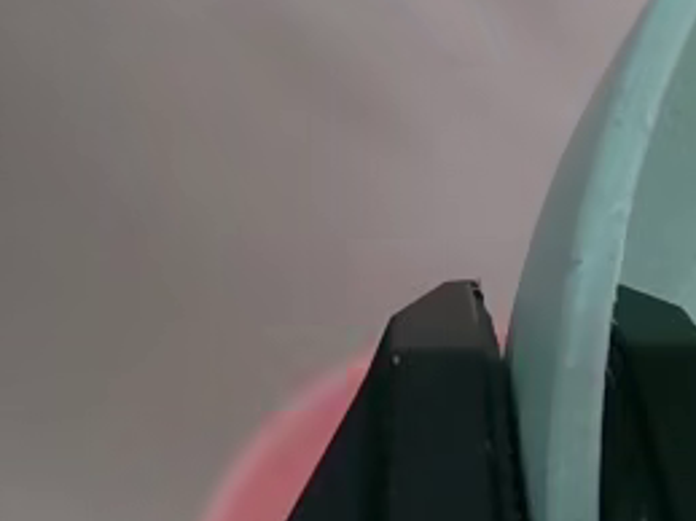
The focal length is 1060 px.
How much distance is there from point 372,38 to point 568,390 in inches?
10.62

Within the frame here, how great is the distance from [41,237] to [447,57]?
0.465ft

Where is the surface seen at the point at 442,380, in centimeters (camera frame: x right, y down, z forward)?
(0.6, 0.8, 7.0)

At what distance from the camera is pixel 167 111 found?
0.287 metres

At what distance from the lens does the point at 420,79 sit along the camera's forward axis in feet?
1.059

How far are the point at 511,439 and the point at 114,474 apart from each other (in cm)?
17.5

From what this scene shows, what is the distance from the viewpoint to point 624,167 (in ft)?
0.220

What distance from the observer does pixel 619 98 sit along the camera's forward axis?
0.068 meters

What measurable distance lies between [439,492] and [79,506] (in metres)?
0.177

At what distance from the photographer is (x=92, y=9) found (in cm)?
29.7

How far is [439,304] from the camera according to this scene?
0.078 metres

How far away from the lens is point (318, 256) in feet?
0.908

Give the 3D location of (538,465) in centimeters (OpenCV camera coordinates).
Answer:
(1.2, 1.3, 6.6)

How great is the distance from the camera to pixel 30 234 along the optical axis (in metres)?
0.255

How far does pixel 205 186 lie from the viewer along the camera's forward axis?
27.7 cm

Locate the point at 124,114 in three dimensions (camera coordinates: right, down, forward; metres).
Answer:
(-0.058, -0.039, 0.282)
